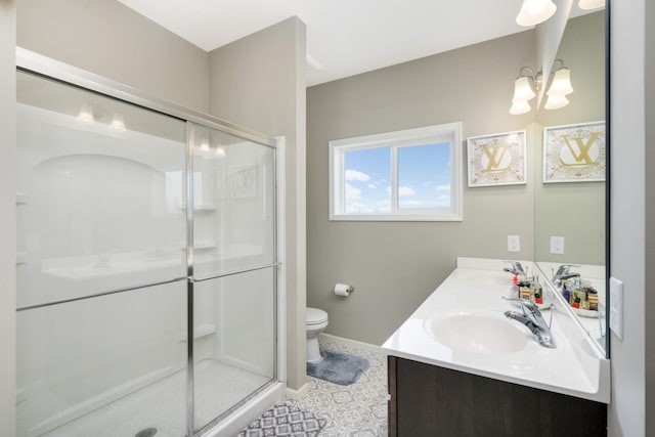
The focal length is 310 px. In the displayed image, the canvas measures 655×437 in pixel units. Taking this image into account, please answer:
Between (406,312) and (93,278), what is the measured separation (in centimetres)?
210

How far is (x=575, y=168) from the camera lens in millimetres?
1129

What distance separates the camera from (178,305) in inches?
60.9

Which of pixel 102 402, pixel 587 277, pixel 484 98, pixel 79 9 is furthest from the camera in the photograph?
pixel 484 98

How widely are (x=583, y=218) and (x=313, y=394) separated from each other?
71.8 inches

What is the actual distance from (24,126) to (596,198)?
1.85 meters

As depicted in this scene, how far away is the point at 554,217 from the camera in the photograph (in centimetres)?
149

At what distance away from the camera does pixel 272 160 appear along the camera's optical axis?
2062mm

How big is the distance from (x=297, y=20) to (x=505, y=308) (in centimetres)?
209

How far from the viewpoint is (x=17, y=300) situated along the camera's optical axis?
104 centimetres

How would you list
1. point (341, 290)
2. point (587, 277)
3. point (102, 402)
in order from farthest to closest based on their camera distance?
point (341, 290), point (102, 402), point (587, 277)

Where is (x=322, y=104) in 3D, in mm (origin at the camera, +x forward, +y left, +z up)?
(2934, 44, 1077)

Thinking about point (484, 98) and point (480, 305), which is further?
point (484, 98)

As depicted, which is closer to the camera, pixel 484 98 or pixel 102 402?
pixel 102 402

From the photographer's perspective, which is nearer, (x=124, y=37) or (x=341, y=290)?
(x=124, y=37)

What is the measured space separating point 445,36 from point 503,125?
0.75 metres

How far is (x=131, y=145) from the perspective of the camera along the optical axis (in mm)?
1379

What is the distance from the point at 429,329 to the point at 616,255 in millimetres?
637

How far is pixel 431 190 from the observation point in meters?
2.55

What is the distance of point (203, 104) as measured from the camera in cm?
247

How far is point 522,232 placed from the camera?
2117 millimetres

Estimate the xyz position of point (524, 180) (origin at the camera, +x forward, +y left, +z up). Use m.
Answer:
(2.09, -1.33, 0.26)

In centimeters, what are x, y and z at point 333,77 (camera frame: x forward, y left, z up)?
(281, -5, 128)
